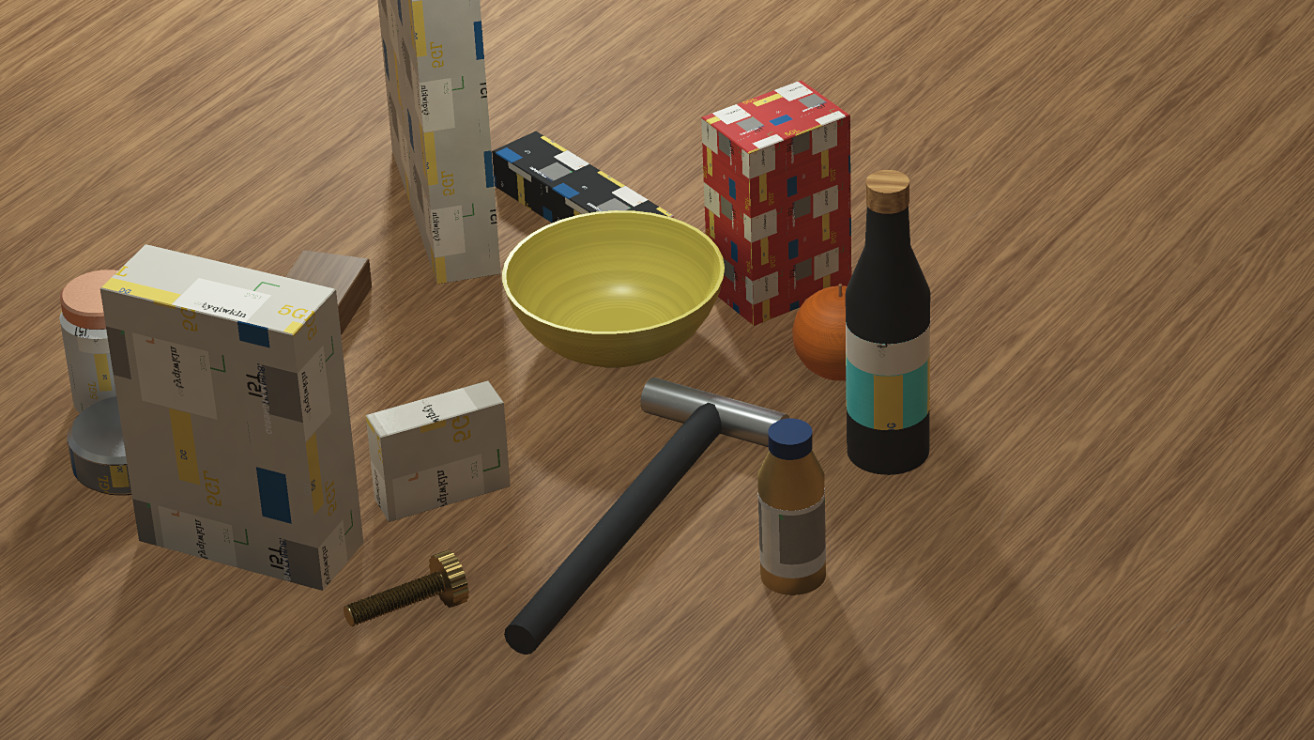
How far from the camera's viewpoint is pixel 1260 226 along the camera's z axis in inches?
111.37

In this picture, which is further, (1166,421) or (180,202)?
(180,202)

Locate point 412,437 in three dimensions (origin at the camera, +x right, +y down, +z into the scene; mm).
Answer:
(-173, 47, 2526)

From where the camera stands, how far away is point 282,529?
8.135 feet

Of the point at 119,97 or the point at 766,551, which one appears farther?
the point at 119,97

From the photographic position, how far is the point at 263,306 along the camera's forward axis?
7.873ft

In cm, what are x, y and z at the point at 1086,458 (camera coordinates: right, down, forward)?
(31.1, 6.4, 258.9)

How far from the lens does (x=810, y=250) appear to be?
8.979 ft

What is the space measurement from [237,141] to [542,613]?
0.722 m

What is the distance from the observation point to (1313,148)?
292.0cm

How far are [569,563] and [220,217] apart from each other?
0.580 meters

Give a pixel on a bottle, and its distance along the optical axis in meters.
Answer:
[888,338], 2.513 meters

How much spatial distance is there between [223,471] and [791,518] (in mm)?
394

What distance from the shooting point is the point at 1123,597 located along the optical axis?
2.457 m

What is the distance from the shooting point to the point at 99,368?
2.635 m

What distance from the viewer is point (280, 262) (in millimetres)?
2842

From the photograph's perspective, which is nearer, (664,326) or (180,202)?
(664,326)

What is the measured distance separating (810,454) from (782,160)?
0.328m
